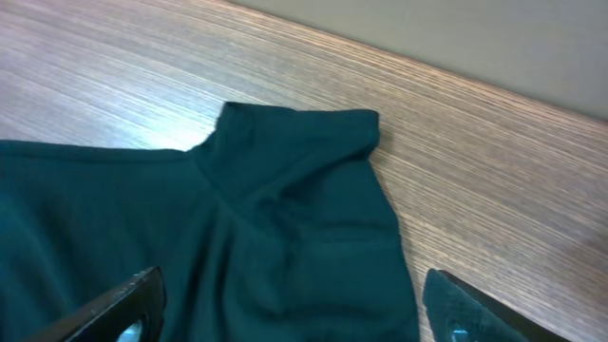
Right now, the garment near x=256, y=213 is 16.4 cm from the gripper tips.
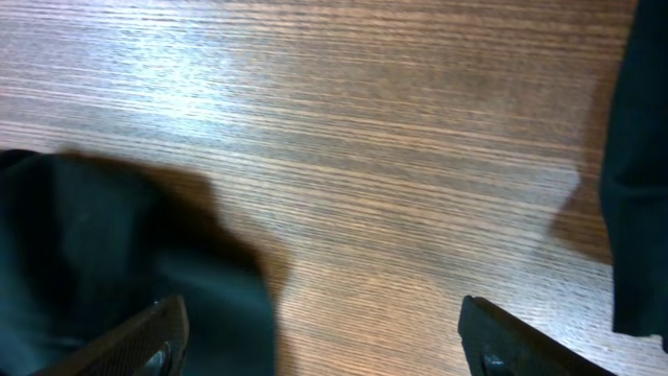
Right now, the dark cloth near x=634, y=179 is 11.8 cm from the gripper tips.
